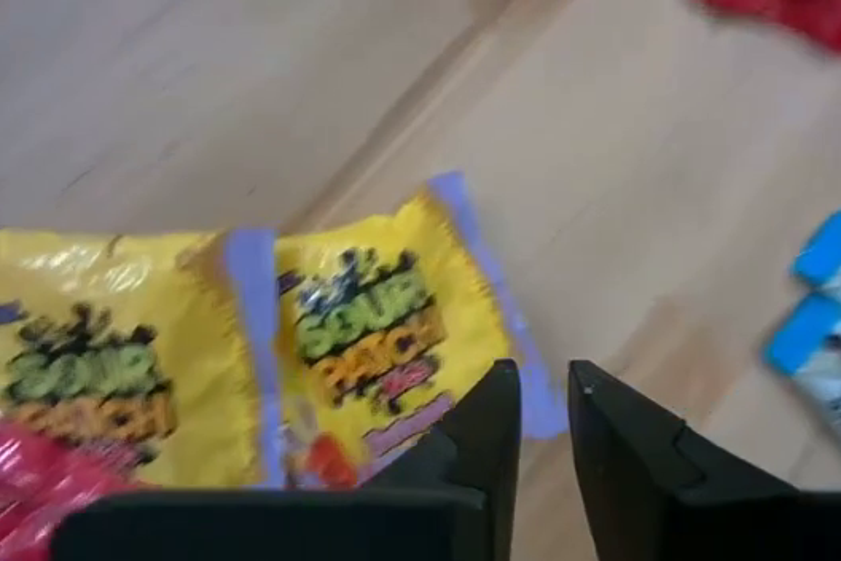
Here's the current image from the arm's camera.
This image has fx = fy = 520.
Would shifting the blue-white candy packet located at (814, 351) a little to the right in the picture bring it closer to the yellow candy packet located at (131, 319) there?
no
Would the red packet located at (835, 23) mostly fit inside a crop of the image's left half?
no
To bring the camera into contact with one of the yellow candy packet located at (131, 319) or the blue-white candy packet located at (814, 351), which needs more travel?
the blue-white candy packet
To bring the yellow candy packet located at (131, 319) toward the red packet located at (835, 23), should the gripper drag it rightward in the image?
yes
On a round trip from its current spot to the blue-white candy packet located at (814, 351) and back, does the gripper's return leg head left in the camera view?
yes
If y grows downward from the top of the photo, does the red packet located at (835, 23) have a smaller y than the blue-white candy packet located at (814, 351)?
yes
